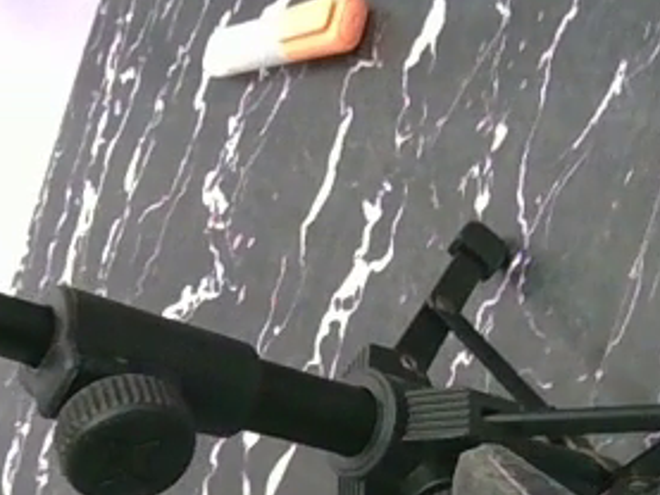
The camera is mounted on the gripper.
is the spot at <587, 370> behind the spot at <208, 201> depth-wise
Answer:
no
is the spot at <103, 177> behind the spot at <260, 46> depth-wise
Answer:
yes
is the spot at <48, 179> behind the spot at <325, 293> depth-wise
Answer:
yes
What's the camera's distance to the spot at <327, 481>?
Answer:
Measured from the camera, the spot at <327, 481> is 14.0 inches away.
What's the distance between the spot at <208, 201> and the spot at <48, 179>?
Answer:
Measured point to point, the spot at <208, 201> and the spot at <48, 179> are 9.4 inches apart.
